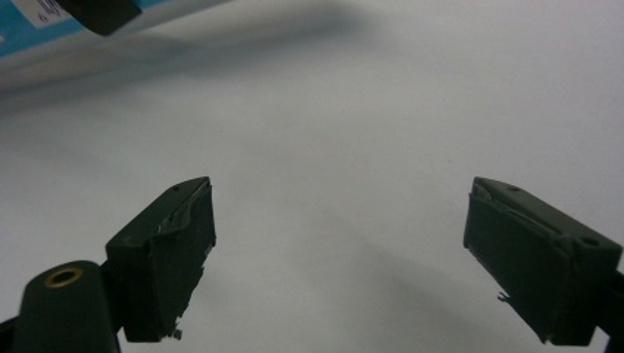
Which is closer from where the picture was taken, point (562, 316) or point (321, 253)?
point (562, 316)

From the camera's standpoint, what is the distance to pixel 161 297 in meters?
0.066

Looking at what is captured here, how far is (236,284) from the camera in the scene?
12.7cm

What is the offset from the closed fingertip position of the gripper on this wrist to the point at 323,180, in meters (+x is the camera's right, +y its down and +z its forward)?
(-0.003, -0.005, 0.039)

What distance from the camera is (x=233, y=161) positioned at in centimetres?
15.9

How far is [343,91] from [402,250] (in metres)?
0.095

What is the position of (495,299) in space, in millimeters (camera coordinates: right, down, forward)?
(70, 47, 121)

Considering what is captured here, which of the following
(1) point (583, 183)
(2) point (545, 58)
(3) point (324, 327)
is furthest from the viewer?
(2) point (545, 58)

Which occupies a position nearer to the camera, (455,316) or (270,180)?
(455,316)

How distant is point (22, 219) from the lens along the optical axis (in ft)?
0.479

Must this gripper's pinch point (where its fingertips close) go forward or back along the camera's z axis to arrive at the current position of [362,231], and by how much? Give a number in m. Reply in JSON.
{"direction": "forward", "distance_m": 0.025}

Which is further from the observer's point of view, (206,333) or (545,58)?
(545,58)

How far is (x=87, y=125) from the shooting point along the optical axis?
175 mm

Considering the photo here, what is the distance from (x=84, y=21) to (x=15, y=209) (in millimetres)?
94

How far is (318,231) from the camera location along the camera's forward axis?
138 mm

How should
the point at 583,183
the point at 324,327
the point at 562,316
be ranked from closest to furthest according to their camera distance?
1. the point at 562,316
2. the point at 324,327
3. the point at 583,183

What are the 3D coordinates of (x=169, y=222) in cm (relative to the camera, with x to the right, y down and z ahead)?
(-3.1, 1.0, 7.1)

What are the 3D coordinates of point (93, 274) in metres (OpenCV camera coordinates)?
(-0.042, 0.019, 0.061)

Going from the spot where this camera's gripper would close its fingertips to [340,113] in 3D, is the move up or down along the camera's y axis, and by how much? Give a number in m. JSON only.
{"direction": "up", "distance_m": 0.040}

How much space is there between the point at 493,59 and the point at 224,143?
0.166 metres

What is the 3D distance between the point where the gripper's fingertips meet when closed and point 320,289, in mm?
40

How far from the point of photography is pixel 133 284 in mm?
63

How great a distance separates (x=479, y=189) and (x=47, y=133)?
0.689 feet

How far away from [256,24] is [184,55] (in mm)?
53

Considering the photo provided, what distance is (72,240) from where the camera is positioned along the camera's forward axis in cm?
14.0

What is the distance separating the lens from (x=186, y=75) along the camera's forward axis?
19.4cm
